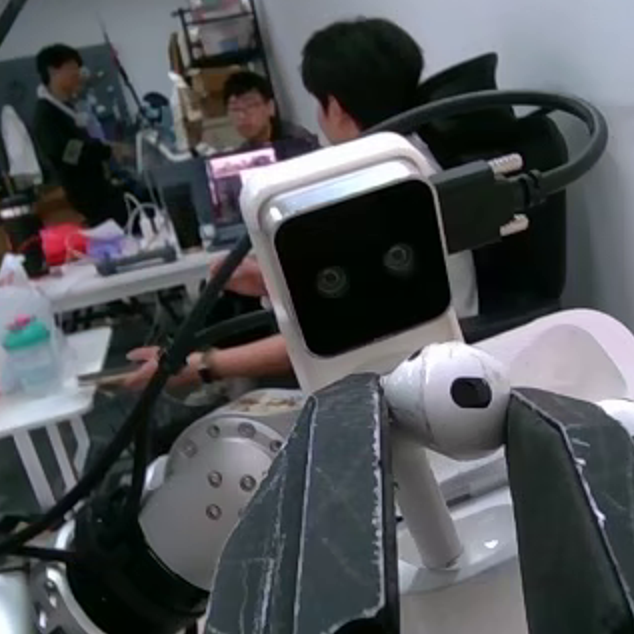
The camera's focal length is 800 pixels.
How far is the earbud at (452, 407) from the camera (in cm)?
10.2
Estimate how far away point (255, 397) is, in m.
0.285
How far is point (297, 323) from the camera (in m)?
0.184
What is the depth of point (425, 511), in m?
0.136
